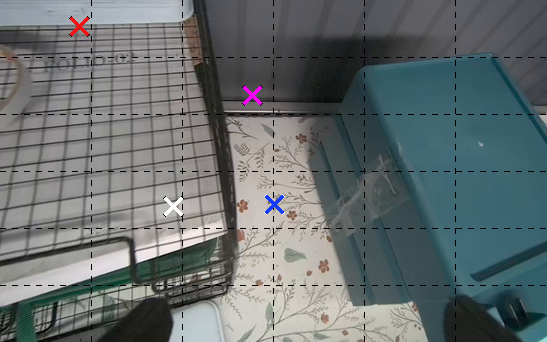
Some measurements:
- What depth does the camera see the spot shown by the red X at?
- About 27.0 cm.
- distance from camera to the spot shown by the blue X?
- Maybe 44.6 cm.
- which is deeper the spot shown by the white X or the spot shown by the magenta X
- The spot shown by the magenta X, it's more distant.
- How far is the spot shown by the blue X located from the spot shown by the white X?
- ~24.1 cm
